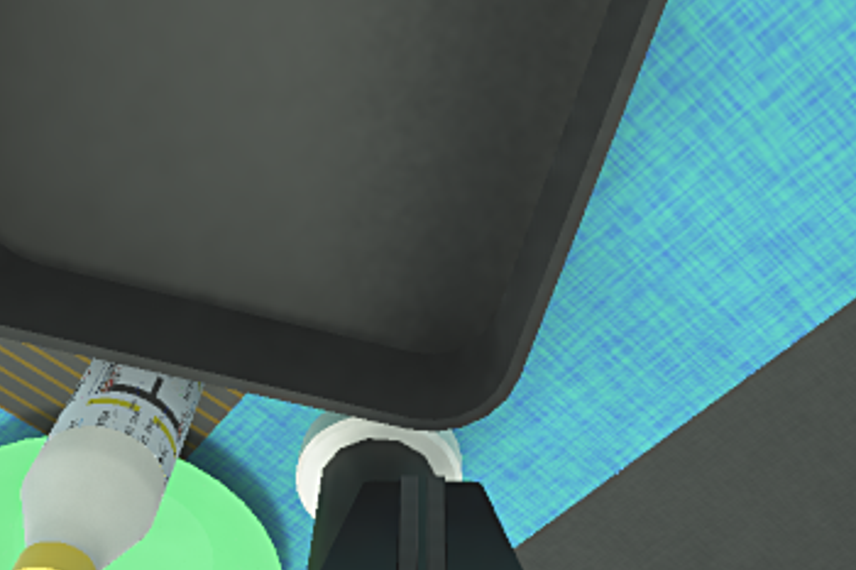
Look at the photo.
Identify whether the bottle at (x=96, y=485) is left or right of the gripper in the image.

left

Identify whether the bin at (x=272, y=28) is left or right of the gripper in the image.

left

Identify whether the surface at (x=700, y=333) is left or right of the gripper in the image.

right

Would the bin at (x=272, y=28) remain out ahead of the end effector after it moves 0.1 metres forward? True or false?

True.

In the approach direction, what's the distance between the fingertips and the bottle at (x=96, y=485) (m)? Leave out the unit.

0.198

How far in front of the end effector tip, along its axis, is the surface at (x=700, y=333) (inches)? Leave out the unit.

12.8

